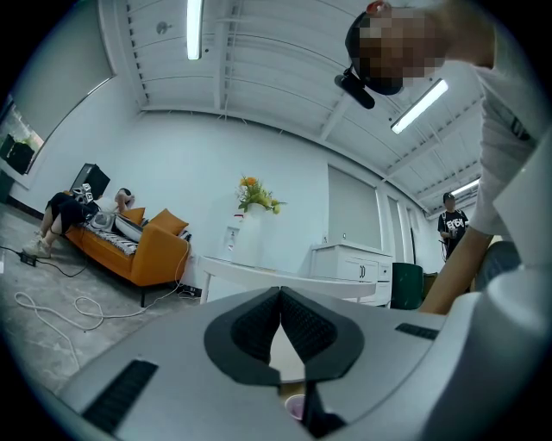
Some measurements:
What is the distance between the surface at column 371, row 270 and the surface at column 379, row 244, measured point to point?
(A) 2.69 m (B) 1.40 m
Answer:
B
What is the distance between the surface at column 356, row 167 and the surface at column 272, row 239, measured point to point?
(A) 5.19 m (B) 1.17 m (C) 2.46 m
Answer:
C
What is the distance between the surface at column 222, row 239 and the surface at column 285, row 128, measured point to point?
(A) 1.11 m (B) 2.12 m (C) 4.05 m (D) 7.73 m
Answer:
B
Depth check: which is nearer the camera, the surface at column 285, row 128 or the surface at column 371, row 270?
(A) the surface at column 371, row 270 (B) the surface at column 285, row 128
Answer:
A
Camera-to-surface at column 379, row 244 range?
(A) 2.19 m (B) 1.06 m
Answer:
A
